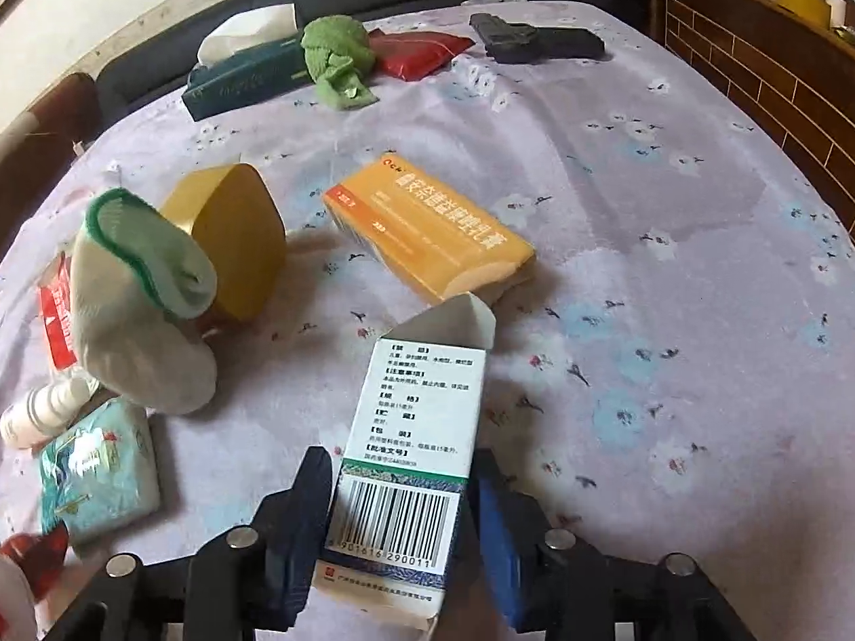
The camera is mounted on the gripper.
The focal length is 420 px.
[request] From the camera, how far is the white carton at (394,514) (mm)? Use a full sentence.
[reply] The white carton at (394,514) is at a depth of 97 mm.
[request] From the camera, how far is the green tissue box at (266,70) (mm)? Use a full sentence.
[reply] The green tissue box at (266,70) is at a depth of 337 mm.
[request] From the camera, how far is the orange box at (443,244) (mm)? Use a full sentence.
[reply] The orange box at (443,244) is at a depth of 158 mm.
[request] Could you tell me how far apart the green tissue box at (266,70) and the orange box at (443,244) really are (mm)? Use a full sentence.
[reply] Measured point to point, the green tissue box at (266,70) and the orange box at (443,244) are 337 mm apart.
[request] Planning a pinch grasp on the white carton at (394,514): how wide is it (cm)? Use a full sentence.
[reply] A gripper closing on the white carton at (394,514) needs an opening of about 3.4 cm.
